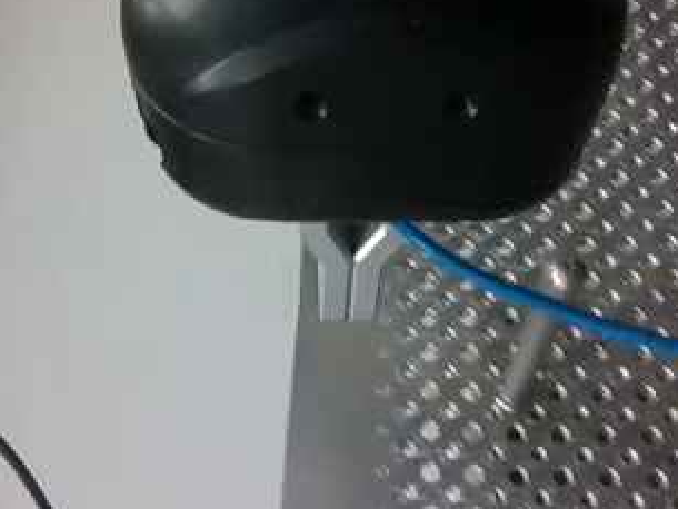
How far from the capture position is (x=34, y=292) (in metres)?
0.402

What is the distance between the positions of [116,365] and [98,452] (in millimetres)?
48

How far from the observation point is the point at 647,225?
0.366 m

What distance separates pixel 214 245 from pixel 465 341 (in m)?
0.156

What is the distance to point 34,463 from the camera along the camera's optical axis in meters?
0.357

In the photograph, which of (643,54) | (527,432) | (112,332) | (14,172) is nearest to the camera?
(527,432)

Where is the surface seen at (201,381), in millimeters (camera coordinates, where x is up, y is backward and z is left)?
(-69, -364, 75)

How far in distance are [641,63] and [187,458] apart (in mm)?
340

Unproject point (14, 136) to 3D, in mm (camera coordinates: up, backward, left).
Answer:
(81, -458, 224)

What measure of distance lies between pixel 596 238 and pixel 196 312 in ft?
0.726

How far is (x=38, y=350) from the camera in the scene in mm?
385

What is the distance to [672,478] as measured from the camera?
313mm

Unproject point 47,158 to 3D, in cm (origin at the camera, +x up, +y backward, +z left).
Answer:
(6.4, -44.6, 19.5)

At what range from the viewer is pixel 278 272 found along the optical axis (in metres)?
0.386

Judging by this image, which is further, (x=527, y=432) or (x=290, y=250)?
(x=290, y=250)

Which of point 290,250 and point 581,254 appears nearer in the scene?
point 581,254

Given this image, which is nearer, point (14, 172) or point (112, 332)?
point (112, 332)

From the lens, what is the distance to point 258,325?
0.374 metres

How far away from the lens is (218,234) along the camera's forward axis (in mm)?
403

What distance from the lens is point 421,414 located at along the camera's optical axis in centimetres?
33.9

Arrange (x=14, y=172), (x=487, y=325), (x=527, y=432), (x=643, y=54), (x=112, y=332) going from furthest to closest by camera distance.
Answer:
(x=14, y=172) → (x=643, y=54) → (x=112, y=332) → (x=487, y=325) → (x=527, y=432)

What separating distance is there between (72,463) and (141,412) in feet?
0.147

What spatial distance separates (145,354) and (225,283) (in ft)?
0.198
